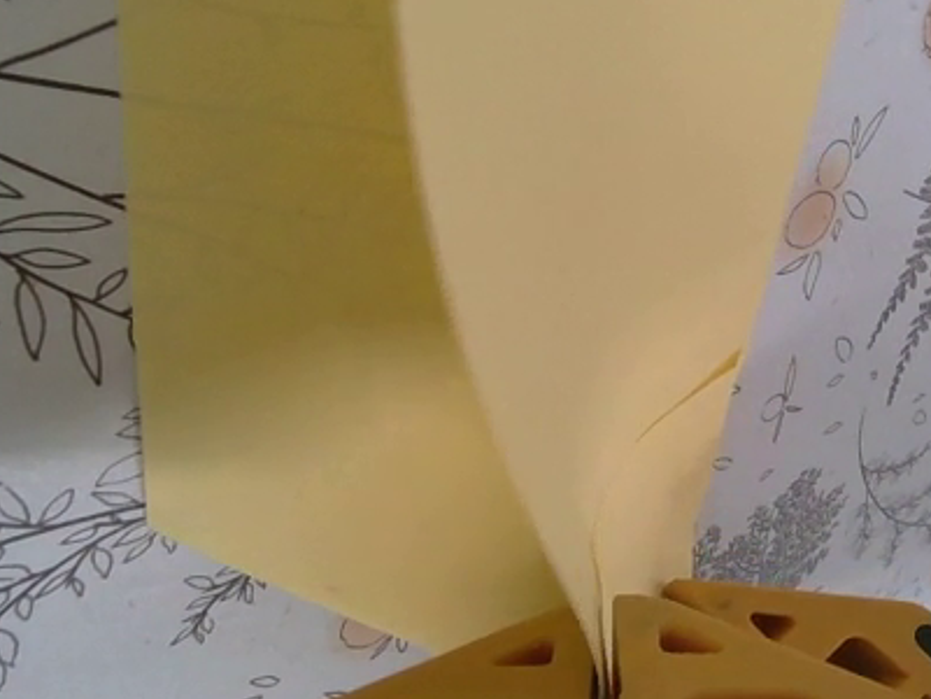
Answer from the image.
The folded yellow paper at (x=552, y=94) closer than 10 centimetres to the fingertips? (Y/N)
Answer: Y
